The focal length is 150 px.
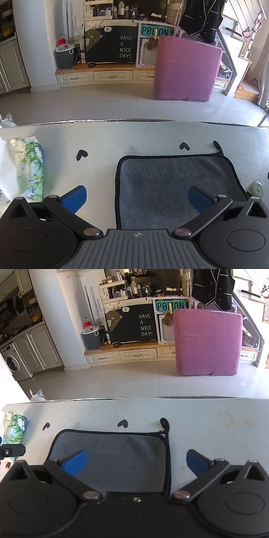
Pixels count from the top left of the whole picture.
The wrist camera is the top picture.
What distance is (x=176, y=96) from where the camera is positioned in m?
1.772

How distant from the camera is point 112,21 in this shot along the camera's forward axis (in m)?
1.374

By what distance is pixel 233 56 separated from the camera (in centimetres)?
158.8

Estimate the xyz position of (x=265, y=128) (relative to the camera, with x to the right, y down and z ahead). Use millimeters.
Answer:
(563, -43, 488)

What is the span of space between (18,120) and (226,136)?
1.976 metres

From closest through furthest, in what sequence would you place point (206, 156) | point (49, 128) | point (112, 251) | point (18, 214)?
point (112, 251)
point (18, 214)
point (206, 156)
point (49, 128)

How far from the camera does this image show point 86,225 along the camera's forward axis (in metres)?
0.062

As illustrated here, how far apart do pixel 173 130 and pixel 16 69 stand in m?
2.270

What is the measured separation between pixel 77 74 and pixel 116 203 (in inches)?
74.38

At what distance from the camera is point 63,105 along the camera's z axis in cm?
163.9

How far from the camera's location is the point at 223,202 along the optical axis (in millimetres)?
79

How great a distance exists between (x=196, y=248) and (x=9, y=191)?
1.015 feet

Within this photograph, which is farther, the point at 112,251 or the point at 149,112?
the point at 149,112

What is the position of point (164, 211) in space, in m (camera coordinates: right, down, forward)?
(0.059, 0.147, 0.268)

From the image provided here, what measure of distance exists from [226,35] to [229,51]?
0.252 metres

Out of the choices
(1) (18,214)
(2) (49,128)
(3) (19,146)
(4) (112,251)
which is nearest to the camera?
(4) (112,251)

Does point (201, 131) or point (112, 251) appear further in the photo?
point (201, 131)

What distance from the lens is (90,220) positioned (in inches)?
10.20

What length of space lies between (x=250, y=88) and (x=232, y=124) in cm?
238.0

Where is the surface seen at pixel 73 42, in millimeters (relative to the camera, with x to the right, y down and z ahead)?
(-844, -1311, 1773)

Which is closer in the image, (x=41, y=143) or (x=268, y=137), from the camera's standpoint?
(x=41, y=143)

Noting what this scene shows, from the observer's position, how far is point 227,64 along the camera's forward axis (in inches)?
67.13

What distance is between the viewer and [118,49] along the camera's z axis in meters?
1.658
